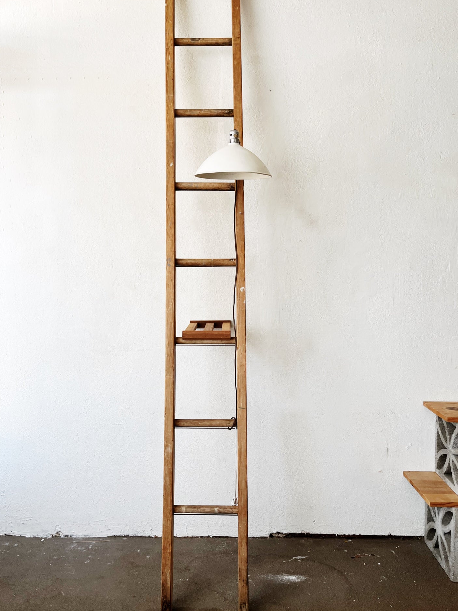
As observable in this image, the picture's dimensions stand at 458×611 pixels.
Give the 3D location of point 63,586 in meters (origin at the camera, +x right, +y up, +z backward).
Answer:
(-0.76, -1.29, -2.27)

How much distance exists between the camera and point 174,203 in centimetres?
224

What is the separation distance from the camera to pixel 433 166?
2517 millimetres

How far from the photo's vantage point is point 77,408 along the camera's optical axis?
2670mm

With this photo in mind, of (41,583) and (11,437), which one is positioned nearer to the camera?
(41,583)

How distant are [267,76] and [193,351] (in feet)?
4.83

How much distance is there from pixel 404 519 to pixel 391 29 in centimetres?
255

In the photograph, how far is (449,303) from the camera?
2562mm

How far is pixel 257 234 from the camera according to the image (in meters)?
2.57

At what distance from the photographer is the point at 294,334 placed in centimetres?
260

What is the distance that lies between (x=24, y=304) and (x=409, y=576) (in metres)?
2.36

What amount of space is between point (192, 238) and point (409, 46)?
1458mm

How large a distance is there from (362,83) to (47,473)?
2640 millimetres

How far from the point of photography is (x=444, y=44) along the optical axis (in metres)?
2.48

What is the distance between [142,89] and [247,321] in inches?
52.0

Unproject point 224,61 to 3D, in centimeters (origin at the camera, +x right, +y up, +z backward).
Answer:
(-2, 125, -252)

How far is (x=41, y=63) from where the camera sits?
8.42 ft

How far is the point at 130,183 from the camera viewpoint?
258 cm

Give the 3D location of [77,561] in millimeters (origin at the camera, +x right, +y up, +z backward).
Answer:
(-753, -1274, -2461)
